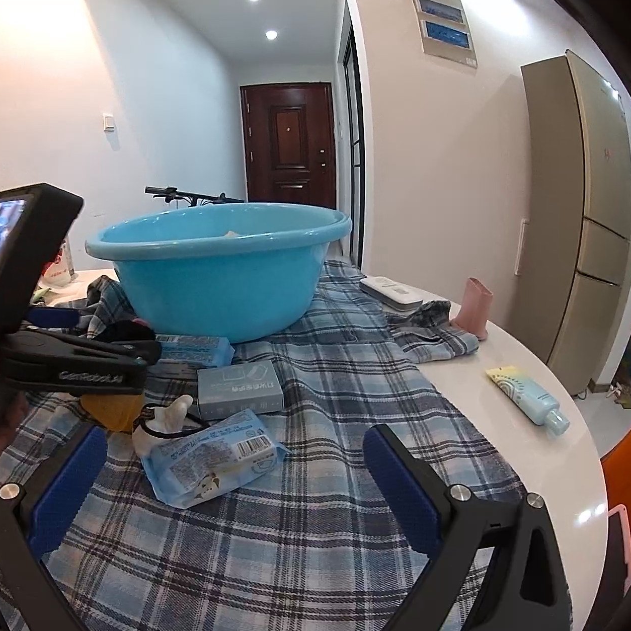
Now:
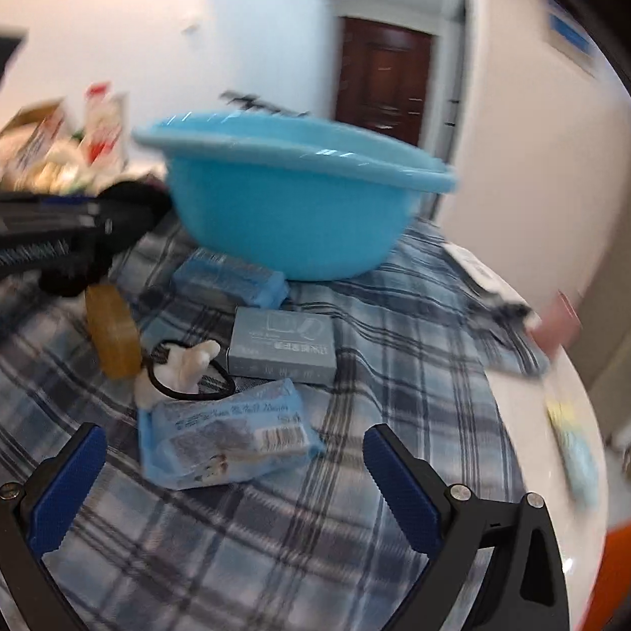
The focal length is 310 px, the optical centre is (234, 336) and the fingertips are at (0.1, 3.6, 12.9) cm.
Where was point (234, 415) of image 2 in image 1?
[213, 438]
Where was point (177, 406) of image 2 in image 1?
[169, 444]
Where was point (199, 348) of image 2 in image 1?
[176, 401]
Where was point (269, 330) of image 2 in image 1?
[226, 380]
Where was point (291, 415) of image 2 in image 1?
[256, 430]
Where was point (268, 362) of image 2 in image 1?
[230, 402]
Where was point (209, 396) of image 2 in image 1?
[191, 431]
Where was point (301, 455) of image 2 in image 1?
[271, 457]
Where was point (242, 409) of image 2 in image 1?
[218, 434]
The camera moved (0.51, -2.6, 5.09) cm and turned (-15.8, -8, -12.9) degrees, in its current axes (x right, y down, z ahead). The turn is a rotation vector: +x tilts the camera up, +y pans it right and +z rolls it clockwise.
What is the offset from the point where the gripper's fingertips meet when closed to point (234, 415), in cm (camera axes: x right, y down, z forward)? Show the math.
Same point in image 1: (213, 438)
Lens distortion: small
Without the rotation = (213, 438) rotated by (15.8, 8, 12.9) degrees = (244, 347)
Shift in y = 347 - 415 = -68 px
Pixels from centre = 347 - 336 = 11 px
Depth = (focal length * move down - pixels from centre * move ahead) / shift = (310 * (-2.6) - 11 * 5.09) / (-68) = (-806 - 55.99) / (-68) = -861.99 / (-68) = 12.7 cm
Right of the camera = (x - centre x) * depth / focal length = (234 - 234) * 12.7 / 310 = 0.0 cm
Down from the camera = (y - centre y) * depth / focal length = (415 - 336) * 12.7 / 310 = 3.2 cm
Offset = (right, down, depth) - fingertips = (0.0, 3.2, 12.7) - (0.1, 3.6, 12.9) = (-0.1, -0.4, -0.2) cm
Between the fingers? yes
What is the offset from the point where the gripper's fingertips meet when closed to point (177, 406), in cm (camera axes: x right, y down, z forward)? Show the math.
Same point in image 1: (169, 444)
Lens distortion: small
Without the rotation = (169, 444) rotated by (15.8, 8, 12.9) degrees = (204, 343)
Shift in y = 343 - 406 = -63 px
Pixels from centre = 343 - 336 = 7 px
Depth = (focal length * move down - pixels from centre * move ahead) / shift = (310 * (-2.6) - 7 * 5.09) / (-63) = (-806 - 35.63) / (-63) = -841.63 / (-63) = 13.4 cm
Right of the camera = (x - centre x) * depth / focal length = (177 - 234) * 13.4 / 310 = -2.5 cm
Down from the camera = (y - centre y) * depth / focal length = (406 - 336) * 13.4 / 310 = 3.0 cm
Offset = (right, down, depth) - fingertips = (-2.5, 3.0, 13.4) - (0.1, 3.6, 12.9) = (-2.6, -0.6, 0.5) cm
Between the fingers? maybe
